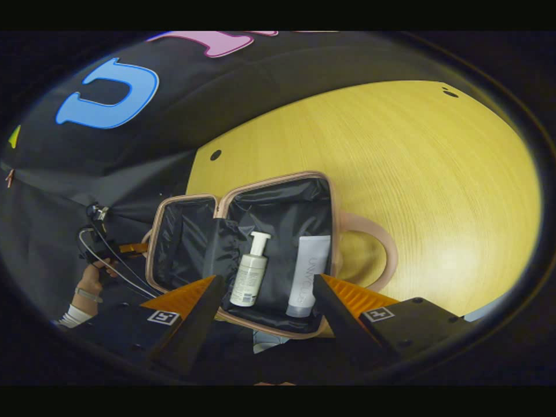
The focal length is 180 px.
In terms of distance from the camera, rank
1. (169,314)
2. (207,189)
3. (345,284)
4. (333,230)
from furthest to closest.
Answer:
(207,189)
(333,230)
(345,284)
(169,314)

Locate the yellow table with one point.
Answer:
[412,172]

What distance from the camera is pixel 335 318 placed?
0.085m

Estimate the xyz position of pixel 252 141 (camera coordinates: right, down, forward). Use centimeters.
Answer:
(-7.0, -22.6, 47.4)

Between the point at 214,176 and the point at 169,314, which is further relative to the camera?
the point at 214,176

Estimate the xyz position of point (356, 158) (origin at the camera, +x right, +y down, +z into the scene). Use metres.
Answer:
(0.152, -0.111, 0.298)

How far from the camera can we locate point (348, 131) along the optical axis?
1.070 ft

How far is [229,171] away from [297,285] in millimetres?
376

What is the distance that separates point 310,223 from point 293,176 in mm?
92

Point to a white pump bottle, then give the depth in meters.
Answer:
(251, 278), 0.277 meters

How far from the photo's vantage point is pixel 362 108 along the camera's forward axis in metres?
0.323

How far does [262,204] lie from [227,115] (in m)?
0.398

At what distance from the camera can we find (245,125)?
53.1 cm

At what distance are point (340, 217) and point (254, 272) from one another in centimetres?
17.6

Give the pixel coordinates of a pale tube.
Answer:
[308, 273]

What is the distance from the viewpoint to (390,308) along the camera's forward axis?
0.218 feet

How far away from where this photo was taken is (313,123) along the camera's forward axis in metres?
0.385

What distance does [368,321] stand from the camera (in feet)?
0.199

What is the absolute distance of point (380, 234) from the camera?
0.195m

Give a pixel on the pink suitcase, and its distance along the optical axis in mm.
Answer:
(276, 183), 296 mm

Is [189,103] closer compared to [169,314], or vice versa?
[169,314]
